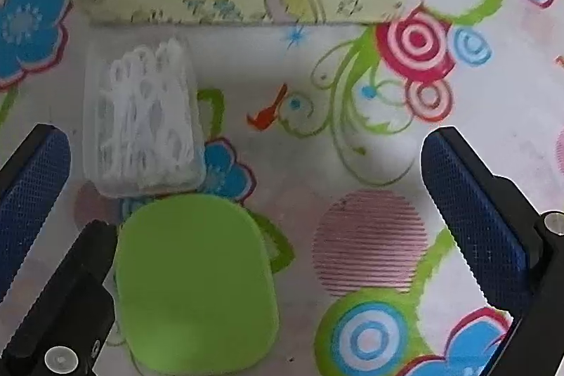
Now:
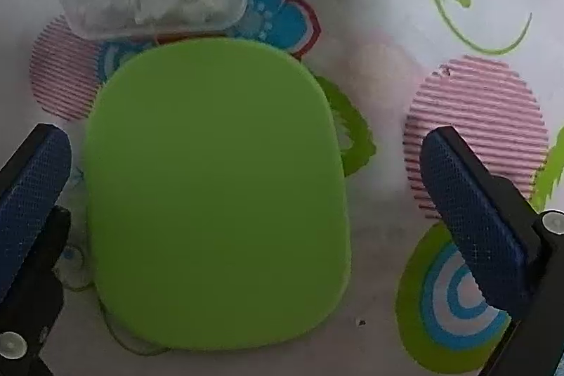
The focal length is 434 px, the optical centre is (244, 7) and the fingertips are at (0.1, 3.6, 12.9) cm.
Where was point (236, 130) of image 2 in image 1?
[203, 249]
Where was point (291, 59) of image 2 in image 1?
[235, 205]
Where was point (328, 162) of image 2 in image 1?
[259, 266]
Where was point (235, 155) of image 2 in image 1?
[203, 263]
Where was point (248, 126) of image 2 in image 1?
[210, 246]
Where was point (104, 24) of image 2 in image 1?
[119, 188]
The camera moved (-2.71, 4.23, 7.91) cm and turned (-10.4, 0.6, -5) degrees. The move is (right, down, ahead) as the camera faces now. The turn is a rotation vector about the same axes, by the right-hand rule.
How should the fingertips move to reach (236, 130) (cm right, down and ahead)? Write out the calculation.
In image 1: (203, 249)
Lens distortion: too large to triangulate
Depth by eye ≈ 11.8 cm
Right of the camera = (x - centre x) × depth / focal length = (236 - 244) × 11.8 / 434 = -0.2 cm
Down from the camera = (y - centre y) × depth / focal length = (130 - 7) × 11.8 / 434 = 3.3 cm
From the fingertips = (right, down, depth) - fingertips = (-0.2, 3.3, 11.8) - (0.1, 3.6, 12.9) = (-0.3, -0.3, -1.1) cm
Would the fingertips close on that exact spot? yes
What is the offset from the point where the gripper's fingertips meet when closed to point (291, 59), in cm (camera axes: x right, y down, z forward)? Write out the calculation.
In image 1: (235, 205)
Lens distortion: significant, but it mostly cancels in the depth
Corrected for the turn = (235, 205) rotated by (10.4, -0.6, 5) degrees = (218, 115)
Shift in x = 218 - 291 = -73 px
Pixels from centre = 218 - 244 = -26 px
Depth = (focal length × move right - pixels from centre × move ahead) / shift = (434 × (-2.71) - (-26) × 7.91) / (-73) = (-1176.14 - (-205.66)) / (-73) = -970.48 / (-73) = 13.3 cm
Right of the camera = (x - centre x) × depth / focal length = (291 - 244) × 13.3 / 434 = 1.4 cm
Down from the camera = (y - centre y) × depth / focal length = (59 - 7) × 13.3 / 434 = 1.6 cm
From the fingertips = (right, down, depth) - fingertips = (1.4, 1.6, 13.3) - (0.1, 3.6, 12.9) = (1.3, -2.0, 0.4) cm
Would the fingertips close on that exact spot? no
